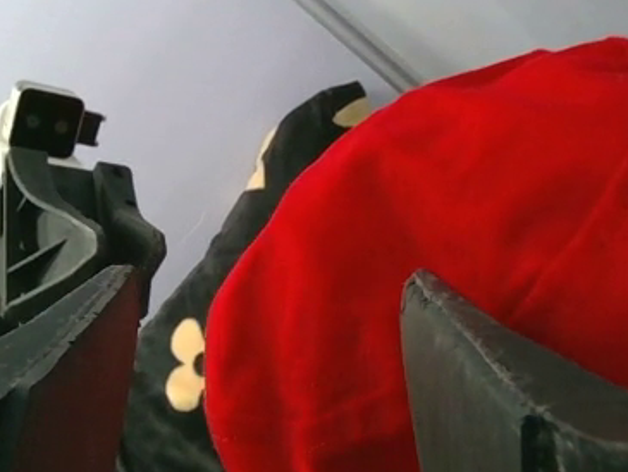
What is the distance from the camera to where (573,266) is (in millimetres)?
140

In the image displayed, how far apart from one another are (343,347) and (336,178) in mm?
40

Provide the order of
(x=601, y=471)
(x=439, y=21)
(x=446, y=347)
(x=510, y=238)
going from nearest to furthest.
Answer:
(x=601, y=471) → (x=446, y=347) → (x=510, y=238) → (x=439, y=21)

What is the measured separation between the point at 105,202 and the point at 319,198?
10.96 inches

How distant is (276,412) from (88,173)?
1.063 ft

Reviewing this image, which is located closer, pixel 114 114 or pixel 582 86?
pixel 582 86

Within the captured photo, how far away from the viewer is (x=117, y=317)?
0.128 m

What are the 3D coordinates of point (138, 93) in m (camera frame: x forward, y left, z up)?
(0.904, 0.217, 0.176)

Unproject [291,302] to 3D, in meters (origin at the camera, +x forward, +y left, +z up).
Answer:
(0.168, 0.005, -0.015)

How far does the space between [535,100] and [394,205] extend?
0.130 feet

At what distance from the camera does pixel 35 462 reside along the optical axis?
0.281 ft

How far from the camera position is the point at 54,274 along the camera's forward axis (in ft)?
1.234

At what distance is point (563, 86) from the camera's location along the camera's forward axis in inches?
6.65

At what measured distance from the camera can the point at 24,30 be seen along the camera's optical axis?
879 millimetres

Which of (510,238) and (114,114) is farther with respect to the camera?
(114,114)

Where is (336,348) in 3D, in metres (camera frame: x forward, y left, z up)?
(0.162, -0.005, -0.024)

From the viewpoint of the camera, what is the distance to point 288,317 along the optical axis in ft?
0.549

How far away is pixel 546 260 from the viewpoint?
0.144 meters

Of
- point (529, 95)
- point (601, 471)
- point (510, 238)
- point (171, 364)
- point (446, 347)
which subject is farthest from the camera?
point (171, 364)

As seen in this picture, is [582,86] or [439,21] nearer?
[582,86]

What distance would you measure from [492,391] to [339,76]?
0.857 metres

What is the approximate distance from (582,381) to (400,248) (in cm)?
7.6

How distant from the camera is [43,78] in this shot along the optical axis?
2.895ft
